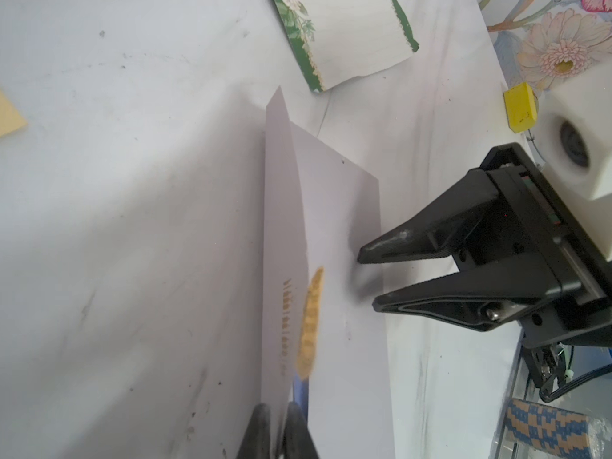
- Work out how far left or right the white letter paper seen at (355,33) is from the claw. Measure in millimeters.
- 61 mm to the right.
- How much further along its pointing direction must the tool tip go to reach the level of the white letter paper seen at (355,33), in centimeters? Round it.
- ~22 cm.
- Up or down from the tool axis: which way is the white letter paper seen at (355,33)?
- Up.
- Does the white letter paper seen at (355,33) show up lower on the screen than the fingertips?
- No.
